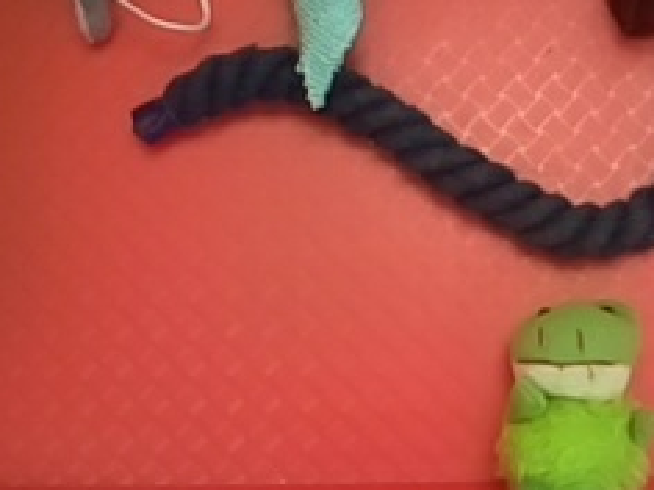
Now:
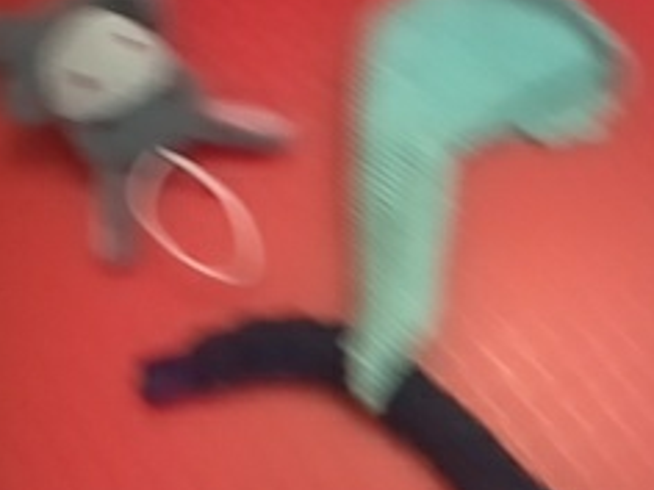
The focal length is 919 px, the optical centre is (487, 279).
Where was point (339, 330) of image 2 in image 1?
[293, 55]
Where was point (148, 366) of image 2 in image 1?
[138, 115]
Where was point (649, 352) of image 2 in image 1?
[557, 32]
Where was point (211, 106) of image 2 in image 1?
out of view
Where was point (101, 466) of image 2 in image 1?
[121, 198]
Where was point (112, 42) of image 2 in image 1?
out of view
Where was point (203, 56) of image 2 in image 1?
out of view
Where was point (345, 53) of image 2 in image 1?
out of view
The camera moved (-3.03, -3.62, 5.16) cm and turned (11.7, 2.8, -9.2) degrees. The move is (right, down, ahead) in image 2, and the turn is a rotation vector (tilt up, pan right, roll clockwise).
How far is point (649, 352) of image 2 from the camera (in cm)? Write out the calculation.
In image 1: (557, 32)
Lens distortion: small
Without the rotation = (557, 32) rotated by (-11.7, -2.8, 9.2) degrees = (533, 235)
Shift in y = 235 - 352 = -117 px
Pixels from centre = 235 - 279 = -44 px
Depth = (focal length * move down - pixels from centre * move ahead) / shift = (919 * (-3.62) - (-44) * 5.16) / (-117) = (-3326.78 - (-227.04)) / (-117) = -3099.74 / (-117) = 26.5 cm
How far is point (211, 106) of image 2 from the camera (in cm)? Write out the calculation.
In image 1: out of view, so can't triangulate
Depth ~ 25.7 cm
